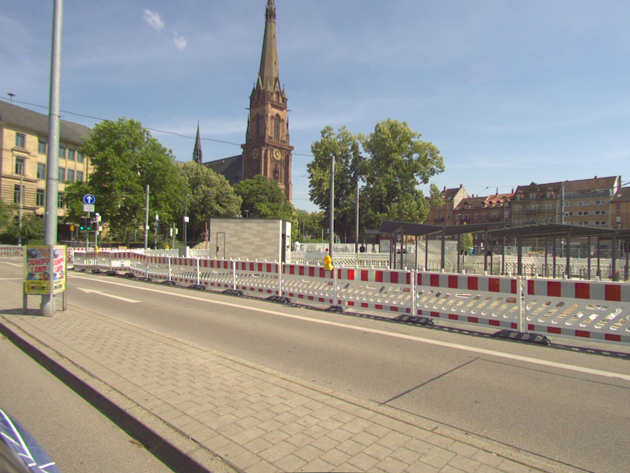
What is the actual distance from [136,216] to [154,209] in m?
10.7

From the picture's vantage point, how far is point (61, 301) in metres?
9.08

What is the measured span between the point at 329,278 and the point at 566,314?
5875mm

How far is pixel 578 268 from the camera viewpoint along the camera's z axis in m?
22.7

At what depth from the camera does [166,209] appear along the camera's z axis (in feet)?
206

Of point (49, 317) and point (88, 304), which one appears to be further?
point (88, 304)

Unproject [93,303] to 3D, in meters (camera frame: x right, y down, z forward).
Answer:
(-5.47, 1.60, 9.88)

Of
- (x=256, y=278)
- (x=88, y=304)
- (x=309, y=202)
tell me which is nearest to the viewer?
(x=88, y=304)

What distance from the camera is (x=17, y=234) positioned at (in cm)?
5323

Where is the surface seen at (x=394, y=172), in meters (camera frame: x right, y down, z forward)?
(12.17, -9.47, 59.83)

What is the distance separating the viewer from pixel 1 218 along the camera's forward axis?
55853 mm

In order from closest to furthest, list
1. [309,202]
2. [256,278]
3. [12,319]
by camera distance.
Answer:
1. [12,319]
2. [256,278]
3. [309,202]

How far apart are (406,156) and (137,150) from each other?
4217 centimetres

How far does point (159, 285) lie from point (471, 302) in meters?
11.6

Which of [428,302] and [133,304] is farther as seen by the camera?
[428,302]

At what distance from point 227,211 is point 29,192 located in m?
31.6

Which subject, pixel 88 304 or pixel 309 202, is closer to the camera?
pixel 88 304

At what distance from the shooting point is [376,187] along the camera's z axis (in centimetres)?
5462

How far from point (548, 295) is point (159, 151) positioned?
65.8 metres

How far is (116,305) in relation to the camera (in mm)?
9536

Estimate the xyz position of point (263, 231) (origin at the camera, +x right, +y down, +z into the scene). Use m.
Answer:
(-2.60, -0.25, 19.96)

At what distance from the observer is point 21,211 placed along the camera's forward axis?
53984mm

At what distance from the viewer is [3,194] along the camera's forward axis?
62301mm
